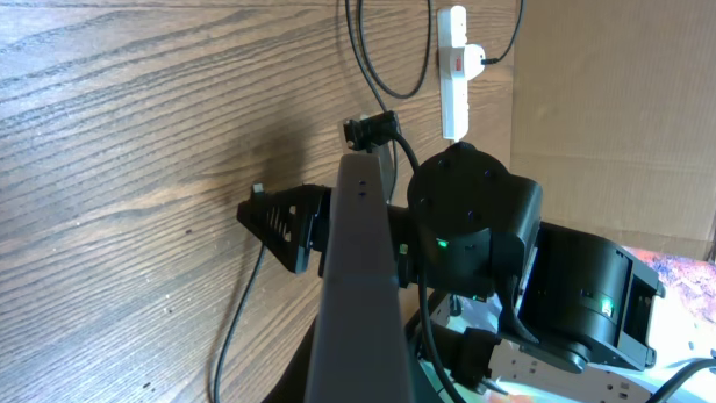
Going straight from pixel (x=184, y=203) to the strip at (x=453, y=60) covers 17.7 inches.
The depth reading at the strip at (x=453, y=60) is 22.5 inches.
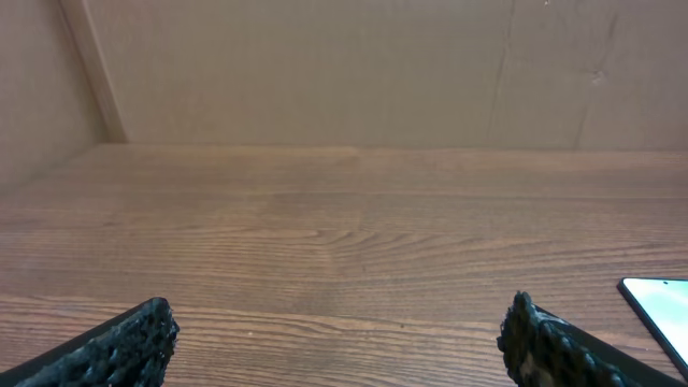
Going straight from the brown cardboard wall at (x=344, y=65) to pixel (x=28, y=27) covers 19.8 inches.
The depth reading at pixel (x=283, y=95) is 23.7 inches.
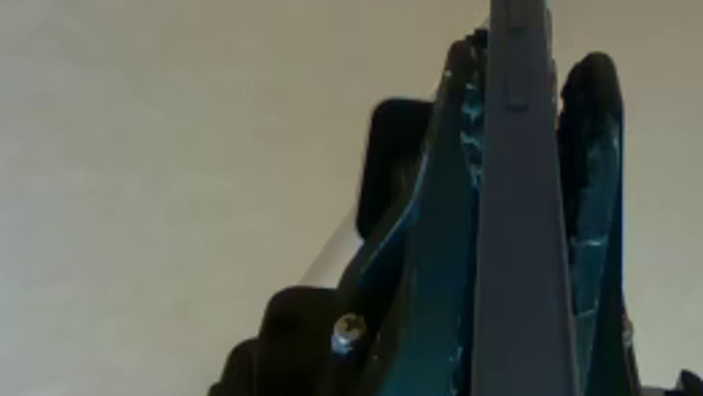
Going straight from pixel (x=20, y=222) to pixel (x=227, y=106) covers 6.7 inches.
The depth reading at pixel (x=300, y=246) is 39.0 inches.
